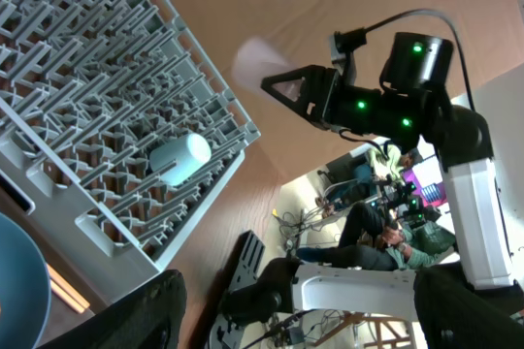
the blue plate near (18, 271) approach depth from the fingertips: 17.2cm
lateral move to align with the blue plate: left by 29.0cm
